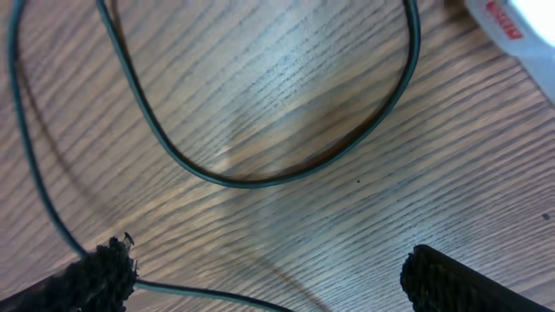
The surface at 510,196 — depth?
Its depth is about 0.155 metres.

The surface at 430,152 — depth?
Its depth is about 0.156 metres.

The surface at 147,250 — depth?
Its depth is about 0.202 metres.

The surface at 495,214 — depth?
Its depth is about 0.159 metres.

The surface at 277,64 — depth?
Its depth is about 0.157 metres.

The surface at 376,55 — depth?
Its depth is about 0.148 metres.

